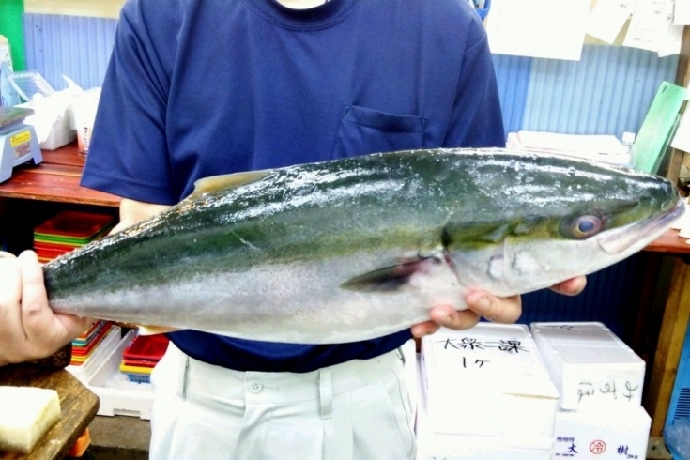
Question: How wide should I open the fingers to get around the white styrofoam box located at (488, 384)? Roughly is fine. Tell me briefly.
Answer: Best guess: 0.3 m.

Question: Which would the camera see as farther away: the white styrofoam box located at (488, 384) or the pants waistband? Answer in a sentence.
Answer: It's the white styrofoam box.

Question: Which is further off, the red plastic tray located at (74, 224) or the belt loop located at (325, 393)? Tell me briefly.
Answer: Farther: the red plastic tray

